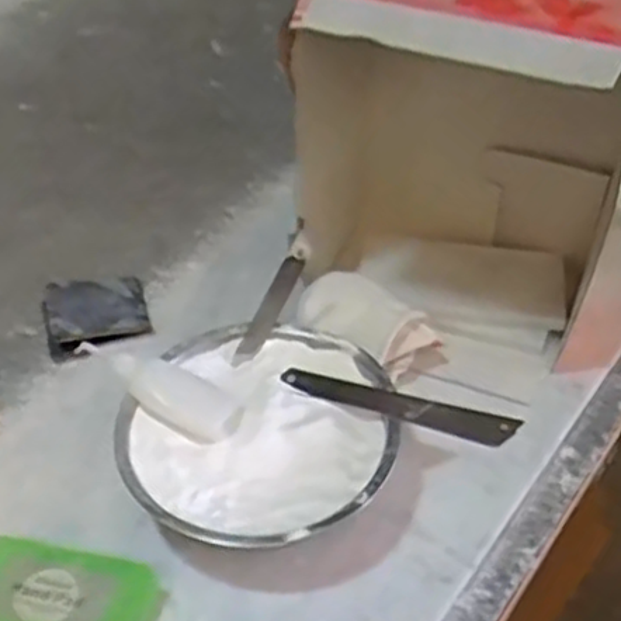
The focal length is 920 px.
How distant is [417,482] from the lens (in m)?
0.570

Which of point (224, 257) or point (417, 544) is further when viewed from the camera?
point (224, 257)

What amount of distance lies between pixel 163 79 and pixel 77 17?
183 millimetres

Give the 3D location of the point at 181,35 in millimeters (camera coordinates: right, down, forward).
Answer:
(-145, -311, 1080)

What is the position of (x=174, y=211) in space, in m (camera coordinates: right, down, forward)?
(-0.117, -0.085, 0.813)

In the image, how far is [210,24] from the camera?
3.573 feet

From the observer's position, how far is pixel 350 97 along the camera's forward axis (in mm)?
633

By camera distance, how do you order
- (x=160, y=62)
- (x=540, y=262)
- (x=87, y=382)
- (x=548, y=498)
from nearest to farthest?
(x=548, y=498), (x=87, y=382), (x=540, y=262), (x=160, y=62)

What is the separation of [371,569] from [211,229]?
354 millimetres

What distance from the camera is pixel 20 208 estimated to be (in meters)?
0.816

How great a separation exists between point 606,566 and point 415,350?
103.7 cm

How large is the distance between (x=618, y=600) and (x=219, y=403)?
117.6 centimetres

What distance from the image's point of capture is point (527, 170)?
665 millimetres

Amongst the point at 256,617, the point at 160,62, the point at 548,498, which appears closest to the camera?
the point at 256,617

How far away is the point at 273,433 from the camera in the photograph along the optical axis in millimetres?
543

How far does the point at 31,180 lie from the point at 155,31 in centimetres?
32.5

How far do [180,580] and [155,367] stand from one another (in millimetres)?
127

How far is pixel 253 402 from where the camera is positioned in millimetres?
567

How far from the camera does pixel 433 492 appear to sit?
1.852ft

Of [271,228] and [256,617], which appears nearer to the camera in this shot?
[256,617]

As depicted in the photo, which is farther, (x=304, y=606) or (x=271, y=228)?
(x=271, y=228)

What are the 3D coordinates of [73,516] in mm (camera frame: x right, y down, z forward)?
(-143, 124, 553)

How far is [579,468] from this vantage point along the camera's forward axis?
602 millimetres
